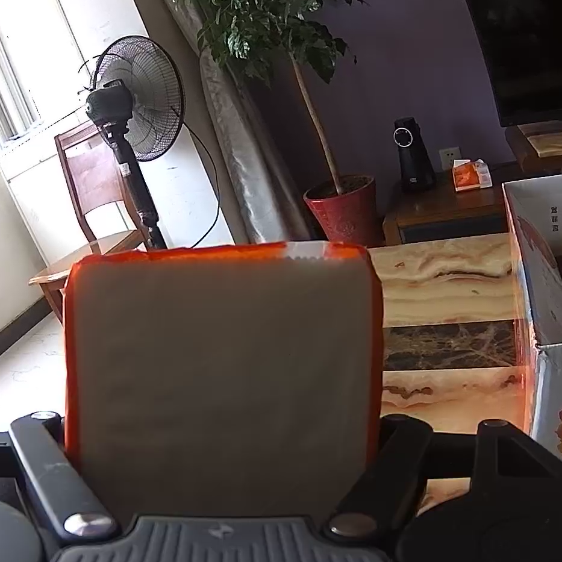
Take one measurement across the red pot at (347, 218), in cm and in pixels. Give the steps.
True size ≈ 20.8 cm
Opposite edges: (316, 218), (376, 209)
Size in pixels = √((376 - 316)² + (218 - 209)²) = 61 px
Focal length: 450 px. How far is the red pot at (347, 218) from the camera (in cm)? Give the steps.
Distance from the camera = focal length · true size / size in pixels = 450 · 20.8 / 61 = 153.4 cm
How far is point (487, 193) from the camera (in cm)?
124.5
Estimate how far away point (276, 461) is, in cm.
8.7
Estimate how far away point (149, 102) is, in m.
1.388
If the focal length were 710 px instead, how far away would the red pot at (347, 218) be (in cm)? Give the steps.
Distance from the camera = focal length · true size / size in pixels = 710 · 20.8 / 61 = 242.1 cm
